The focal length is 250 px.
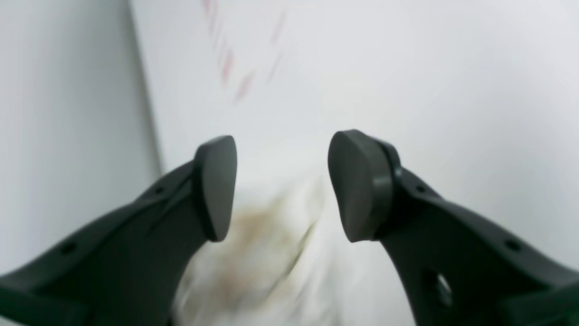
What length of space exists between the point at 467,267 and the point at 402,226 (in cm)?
2.3

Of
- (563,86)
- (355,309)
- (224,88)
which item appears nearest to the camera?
(563,86)

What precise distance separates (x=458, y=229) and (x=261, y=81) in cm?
27.1

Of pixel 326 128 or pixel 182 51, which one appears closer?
pixel 326 128

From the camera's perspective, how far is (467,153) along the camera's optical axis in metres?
0.191

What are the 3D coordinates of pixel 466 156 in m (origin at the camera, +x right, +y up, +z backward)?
(0.134, 0.007, -0.191)

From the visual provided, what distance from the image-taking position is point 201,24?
34.5 centimetres

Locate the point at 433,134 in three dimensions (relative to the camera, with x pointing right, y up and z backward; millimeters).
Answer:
(115, 26, -203)

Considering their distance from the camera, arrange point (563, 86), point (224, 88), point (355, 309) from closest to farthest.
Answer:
point (563, 86)
point (355, 309)
point (224, 88)

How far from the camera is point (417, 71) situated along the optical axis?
209 mm

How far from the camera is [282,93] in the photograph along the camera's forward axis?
0.909 ft

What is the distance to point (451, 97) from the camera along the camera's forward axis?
197 millimetres

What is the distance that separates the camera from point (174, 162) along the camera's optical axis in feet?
1.186

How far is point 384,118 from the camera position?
0.222 m

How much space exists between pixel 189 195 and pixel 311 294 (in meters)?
0.212

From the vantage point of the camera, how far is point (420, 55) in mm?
208

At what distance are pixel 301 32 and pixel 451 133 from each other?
0.182m

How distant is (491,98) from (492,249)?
0.594 feet

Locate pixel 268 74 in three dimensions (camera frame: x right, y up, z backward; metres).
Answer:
(-0.031, 0.107, -0.288)

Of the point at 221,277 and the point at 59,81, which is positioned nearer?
the point at 221,277

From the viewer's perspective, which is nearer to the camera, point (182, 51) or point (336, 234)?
point (336, 234)

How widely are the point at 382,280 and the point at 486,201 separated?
0.348ft

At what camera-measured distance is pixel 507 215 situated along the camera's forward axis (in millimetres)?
177
